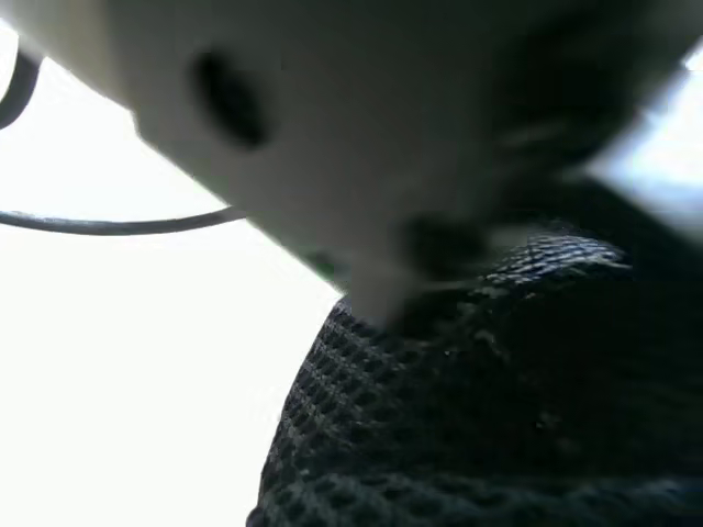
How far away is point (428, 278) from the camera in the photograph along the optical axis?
0.063m

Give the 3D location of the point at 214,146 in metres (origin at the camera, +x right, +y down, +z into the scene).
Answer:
(-0.017, -0.015, 0.055)

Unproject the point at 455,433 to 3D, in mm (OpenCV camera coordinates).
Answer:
(13, 20, 51)

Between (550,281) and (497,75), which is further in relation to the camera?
(550,281)

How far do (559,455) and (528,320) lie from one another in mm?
19

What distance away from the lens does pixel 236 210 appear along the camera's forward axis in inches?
2.46

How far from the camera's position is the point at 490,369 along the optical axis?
57 millimetres

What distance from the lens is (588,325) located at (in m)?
0.059

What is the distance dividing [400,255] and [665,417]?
35 mm

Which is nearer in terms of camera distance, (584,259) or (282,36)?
(282,36)

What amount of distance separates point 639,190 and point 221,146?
0.213 feet

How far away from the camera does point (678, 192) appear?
70 millimetres

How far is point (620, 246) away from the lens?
6.7 centimetres

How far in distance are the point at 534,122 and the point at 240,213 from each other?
40 mm

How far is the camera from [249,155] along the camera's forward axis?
0.176 ft

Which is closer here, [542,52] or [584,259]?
[542,52]

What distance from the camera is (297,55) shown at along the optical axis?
0.044 metres

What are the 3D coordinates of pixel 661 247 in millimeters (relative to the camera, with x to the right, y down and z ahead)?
(48, -2, 66)

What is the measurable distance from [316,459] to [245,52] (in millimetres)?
49

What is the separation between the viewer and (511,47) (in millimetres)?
41
